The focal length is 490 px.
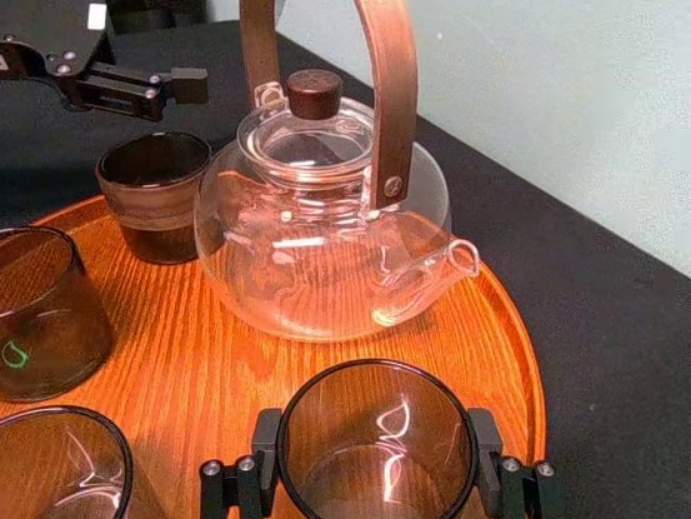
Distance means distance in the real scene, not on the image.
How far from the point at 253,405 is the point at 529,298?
6.82 inches

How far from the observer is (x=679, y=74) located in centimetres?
28.4

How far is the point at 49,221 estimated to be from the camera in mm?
331

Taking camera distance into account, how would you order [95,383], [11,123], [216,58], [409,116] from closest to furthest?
1. [409,116]
2. [95,383]
3. [11,123]
4. [216,58]

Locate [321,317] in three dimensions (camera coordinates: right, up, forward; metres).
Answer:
(-0.012, -0.028, 0.241)

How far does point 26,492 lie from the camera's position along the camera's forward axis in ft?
0.60

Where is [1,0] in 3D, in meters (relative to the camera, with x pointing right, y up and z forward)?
(-0.182, 0.137, 0.269)

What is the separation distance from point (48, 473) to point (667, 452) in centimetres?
26.4

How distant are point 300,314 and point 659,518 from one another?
179 millimetres

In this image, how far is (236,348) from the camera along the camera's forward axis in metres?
0.26

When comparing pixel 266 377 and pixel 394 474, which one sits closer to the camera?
pixel 394 474

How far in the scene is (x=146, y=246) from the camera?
30.4cm

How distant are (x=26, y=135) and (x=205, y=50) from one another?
263mm

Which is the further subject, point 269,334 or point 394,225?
point 269,334

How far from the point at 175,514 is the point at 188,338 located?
9.6 cm

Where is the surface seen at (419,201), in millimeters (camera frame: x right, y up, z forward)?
(35, 27, 236)

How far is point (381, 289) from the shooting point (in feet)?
0.76

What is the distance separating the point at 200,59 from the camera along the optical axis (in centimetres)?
61.5

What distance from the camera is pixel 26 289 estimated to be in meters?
0.26

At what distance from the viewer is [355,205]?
223mm

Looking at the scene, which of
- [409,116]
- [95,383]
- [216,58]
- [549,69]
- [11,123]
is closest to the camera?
[409,116]

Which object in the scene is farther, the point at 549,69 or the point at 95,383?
the point at 549,69

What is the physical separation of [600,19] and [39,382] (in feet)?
1.25
